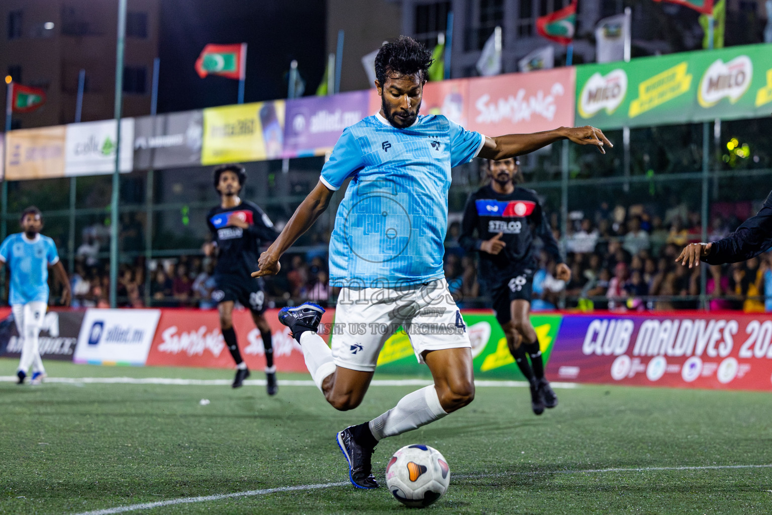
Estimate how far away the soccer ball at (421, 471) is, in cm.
431.2
